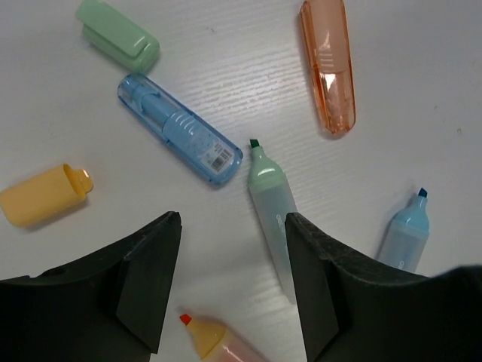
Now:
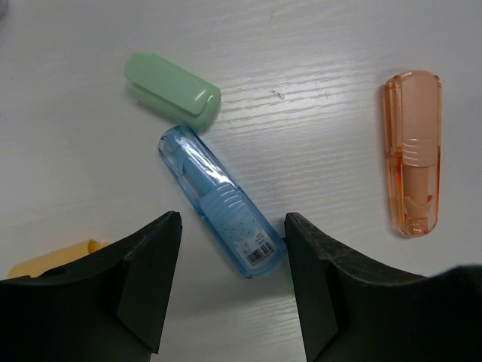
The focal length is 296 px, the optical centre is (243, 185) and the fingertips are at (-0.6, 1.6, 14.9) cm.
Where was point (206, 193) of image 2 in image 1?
[165, 122]
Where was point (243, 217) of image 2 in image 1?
[200, 133]
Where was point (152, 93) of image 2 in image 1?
[100, 38]
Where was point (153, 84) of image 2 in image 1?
[99, 30]
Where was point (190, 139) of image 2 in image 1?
[142, 82]
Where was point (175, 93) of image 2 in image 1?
[118, 39]
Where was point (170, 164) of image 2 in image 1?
[131, 107]
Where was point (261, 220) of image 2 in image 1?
[215, 133]
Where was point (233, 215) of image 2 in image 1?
[192, 133]
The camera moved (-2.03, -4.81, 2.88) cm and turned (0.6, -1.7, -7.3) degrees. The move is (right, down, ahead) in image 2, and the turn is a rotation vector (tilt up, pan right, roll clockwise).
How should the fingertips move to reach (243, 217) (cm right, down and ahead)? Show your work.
Same point in image 1: (200, 133)
Lens distortion: small
Corrected for the turn = (200, 133) rotated by (-0.6, 1.7, 7.3) degrees = (216, 132)
Shift in y = 132 − 217 = -85 px
Pixels from centre = 132 − 185 = -53 px
Depth = (focal length × move down − pixels from centre × move ahead) / shift = (296 × (-4.81) − (-53) × 2.88) / (-85) = (-1423.76 − (-152.64)) / (-85) = -1271.12 / (-85) = 15.0 cm
Right of the camera = (x − centre x) × depth / focal length = (243 − 243) × 15.0 / 296 = 0.0 cm
Down from the camera = (y − centre y) × depth / focal length = (217 − 185) × 15.0 / 296 = 1.6 cm
From the fingertips = (right, down, depth) − fingertips = (0.0, 1.6, 15.0) − (-0.6, 1.6, 14.9) = (0.6, 0.0, 0.1) cm
Between the fingers? yes
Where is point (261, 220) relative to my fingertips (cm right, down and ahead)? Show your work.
Same point in image 1: (215, 133)
Lens distortion: small
Corrected for the turn = (215, 133) rotated by (-0.6, 1.7, 7.3) degrees = (230, 134)
Shift in y = 134 − 220 = -86 px
Pixels from centre = 134 − 185 = -51 px
Depth = (focal length × move down − pixels from centre × move ahead) / shift = (296 × (-4.81) − (-51) × 2.88) / (-86) = (-1423.76 − (-146.88)) / (-86) = -1276.88 / (-86) = 14.8 cm
Right of the camera = (x − centre x) × depth / focal length = (261 − 243) × 14.8 / 296 = 0.9 cm
Down from the camera = (y − centre y) × depth / focal length = (220 − 185) × 14.8 / 296 = 1.8 cm
From the fingertips = (right, down, depth) − fingertips = (0.9, 1.8, 14.8) − (-0.6, 1.6, 14.9) = (1.5, 0.2, -0.1) cm
Between the fingers? yes
